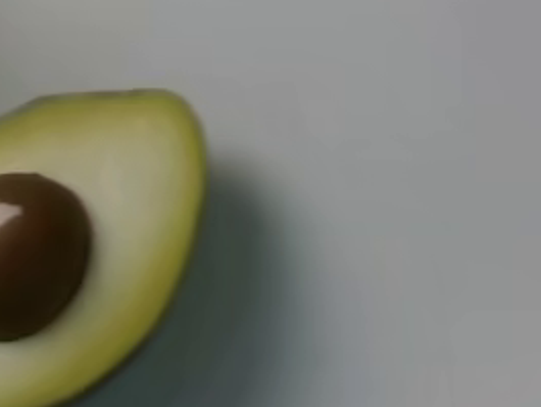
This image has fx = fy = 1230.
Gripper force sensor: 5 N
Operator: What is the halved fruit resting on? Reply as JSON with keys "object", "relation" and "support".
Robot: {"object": "halved fruit", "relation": "on", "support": "plain grey surface"}
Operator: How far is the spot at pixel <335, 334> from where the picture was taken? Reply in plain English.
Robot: The distance from the camera to the spot at pixel <335, 334> is 28.2 centimeters.
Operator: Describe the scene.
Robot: A halved avocado with its brown pit still in place lies at the left, partly cut off by the edge of the picture. It rests on a plain grey surface and casts a soft shadow. The rest of the view is empty.
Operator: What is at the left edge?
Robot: Half an avocado
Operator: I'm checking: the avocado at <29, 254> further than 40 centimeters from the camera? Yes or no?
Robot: no
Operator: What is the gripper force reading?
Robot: The gripper force sensor reads 5 N.
